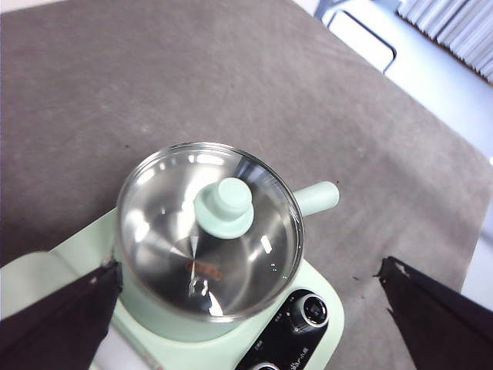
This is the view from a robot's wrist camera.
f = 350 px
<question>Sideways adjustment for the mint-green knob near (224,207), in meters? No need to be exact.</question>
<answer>left: 0.02 meters</answer>
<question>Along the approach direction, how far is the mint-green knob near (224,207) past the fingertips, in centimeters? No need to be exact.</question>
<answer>13 centimeters</answer>
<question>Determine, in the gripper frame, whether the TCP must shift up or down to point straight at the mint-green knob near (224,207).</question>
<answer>down</answer>
